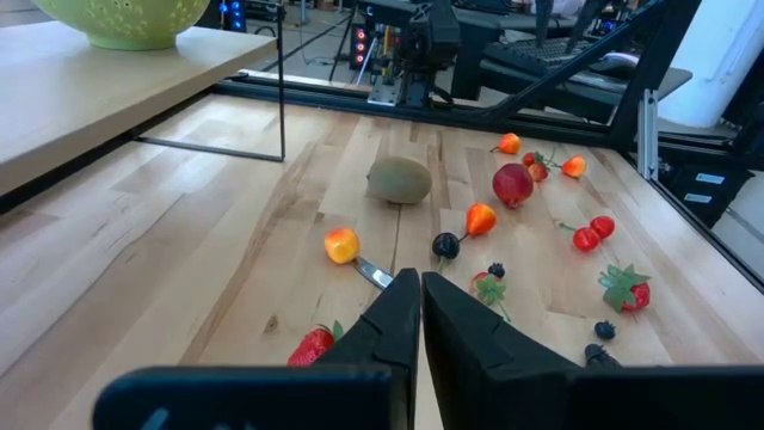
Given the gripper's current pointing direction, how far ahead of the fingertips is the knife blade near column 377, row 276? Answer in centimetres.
~19.8 centimetres

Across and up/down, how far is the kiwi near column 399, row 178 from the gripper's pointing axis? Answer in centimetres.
0.4 centimetres right, then 4.7 centimetres down

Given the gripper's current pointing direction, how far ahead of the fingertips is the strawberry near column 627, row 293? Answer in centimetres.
~18.9 centimetres

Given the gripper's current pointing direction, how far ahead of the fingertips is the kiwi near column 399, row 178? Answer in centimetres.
~31.4 centimetres

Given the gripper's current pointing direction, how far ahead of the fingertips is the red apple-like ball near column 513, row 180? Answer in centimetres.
~34.1 centimetres

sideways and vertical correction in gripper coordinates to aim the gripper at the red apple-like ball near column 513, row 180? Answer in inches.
5.4 inches right, then 2.2 inches down

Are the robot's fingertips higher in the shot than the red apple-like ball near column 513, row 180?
no

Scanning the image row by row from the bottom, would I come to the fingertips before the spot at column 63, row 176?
yes

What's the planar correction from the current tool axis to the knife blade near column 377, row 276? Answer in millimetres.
17 millimetres left, then 104 millimetres down

